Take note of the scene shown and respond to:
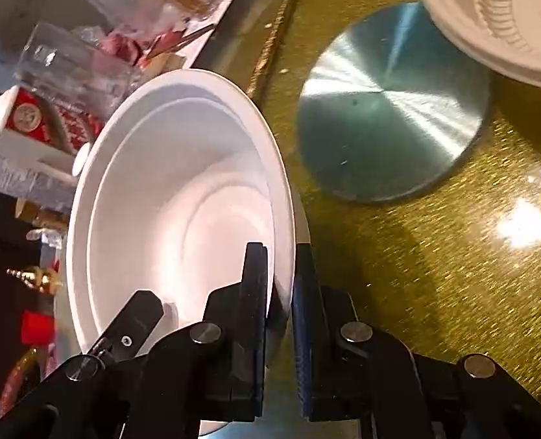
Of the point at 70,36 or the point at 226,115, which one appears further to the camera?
the point at 70,36

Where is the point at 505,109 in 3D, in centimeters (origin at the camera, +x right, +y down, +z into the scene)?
(10.4, -4.5, 15.0)

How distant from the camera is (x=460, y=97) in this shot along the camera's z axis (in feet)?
0.535

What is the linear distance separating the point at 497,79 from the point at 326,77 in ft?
0.341

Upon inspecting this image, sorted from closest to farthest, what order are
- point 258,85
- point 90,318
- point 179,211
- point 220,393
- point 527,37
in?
point 220,393, point 527,37, point 90,318, point 179,211, point 258,85

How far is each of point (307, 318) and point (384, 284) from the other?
0.098 m

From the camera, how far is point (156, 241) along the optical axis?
0.212 m

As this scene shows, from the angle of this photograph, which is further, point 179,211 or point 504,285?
point 179,211

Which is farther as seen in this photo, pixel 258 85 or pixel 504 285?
pixel 258 85

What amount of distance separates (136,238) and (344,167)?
0.387 ft

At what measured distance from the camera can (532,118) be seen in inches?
5.53

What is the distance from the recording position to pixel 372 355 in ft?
0.247

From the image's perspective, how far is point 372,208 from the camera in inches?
7.51

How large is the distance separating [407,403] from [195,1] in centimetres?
38.6

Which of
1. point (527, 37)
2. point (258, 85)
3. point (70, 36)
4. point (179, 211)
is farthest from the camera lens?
point (70, 36)

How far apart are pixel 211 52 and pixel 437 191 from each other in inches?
11.71

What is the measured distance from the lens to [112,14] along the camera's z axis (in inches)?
14.97

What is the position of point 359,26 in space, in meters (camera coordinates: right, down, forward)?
(0.054, -0.114, 0.214)

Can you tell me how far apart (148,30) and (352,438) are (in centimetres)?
44.0

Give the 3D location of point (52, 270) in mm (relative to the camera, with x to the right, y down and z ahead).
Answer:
(-338, 90, 557)

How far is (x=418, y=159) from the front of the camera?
0.572ft

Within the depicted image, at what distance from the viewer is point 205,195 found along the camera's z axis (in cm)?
20.1

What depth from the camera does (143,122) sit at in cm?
18.4
